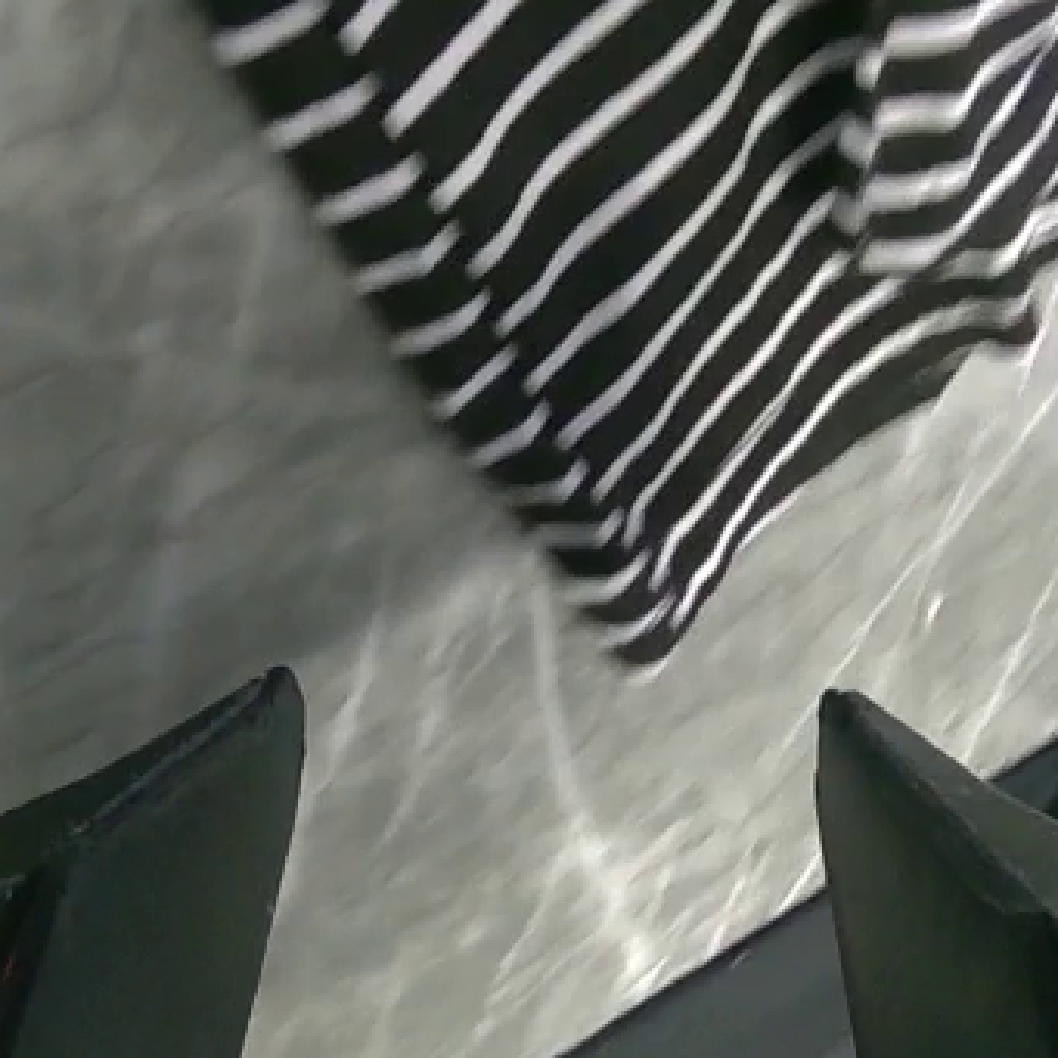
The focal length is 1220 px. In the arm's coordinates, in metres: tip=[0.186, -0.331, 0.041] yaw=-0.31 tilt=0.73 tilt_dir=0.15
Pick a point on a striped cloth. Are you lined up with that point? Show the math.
Striped cloth: pixel (687, 125)
Where the gripper would land if lowered vertically: (429, 600)
Error right in the picture: about 0.039 m
Error up in the picture: about 0.060 m
Picture right, in the arm's axes = (cos(yaw), sin(yaw)) = (cos(-0.31), sin(-0.31)) = (0.952, -0.305)
Picture up, in the arm's axes = (-sin(yaw), cos(yaw)) = (0.305, 0.952)
Move = error right * picture right + error up * picture up = 0.039 * (0.952, -0.305) + 0.060 * (0.305, 0.952) = (0.055, 0.045) m
Goal = tip + move = (0.186, -0.331) + (0.055, 0.045) = (0.241, -0.286) m
Length of the move = sqrt(0.055^2 + 0.045^2) = 0.071 m
Lined up (within 0.02 m)? 0.071 >= 0.02, so no
